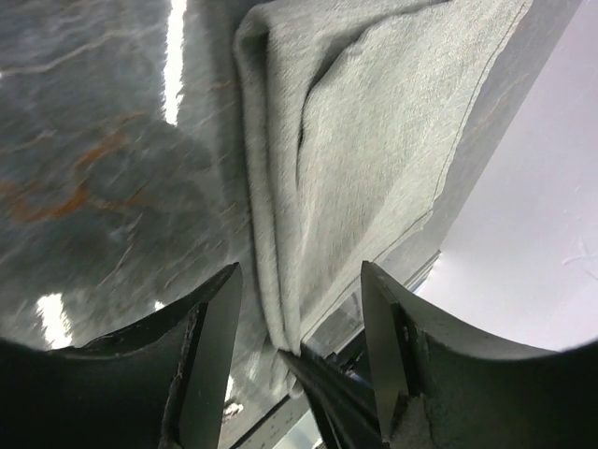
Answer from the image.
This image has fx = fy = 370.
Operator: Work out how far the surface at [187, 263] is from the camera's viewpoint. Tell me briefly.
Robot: The surface at [187, 263] sits about 14.1 cm away.
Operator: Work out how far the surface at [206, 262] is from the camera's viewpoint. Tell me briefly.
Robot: The surface at [206, 262] sits about 15.0 cm away.
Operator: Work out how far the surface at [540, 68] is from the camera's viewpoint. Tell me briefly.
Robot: The surface at [540, 68] sits about 50.3 cm away.
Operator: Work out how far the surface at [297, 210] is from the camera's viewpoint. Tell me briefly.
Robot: The surface at [297, 210] sits about 15.9 cm away.
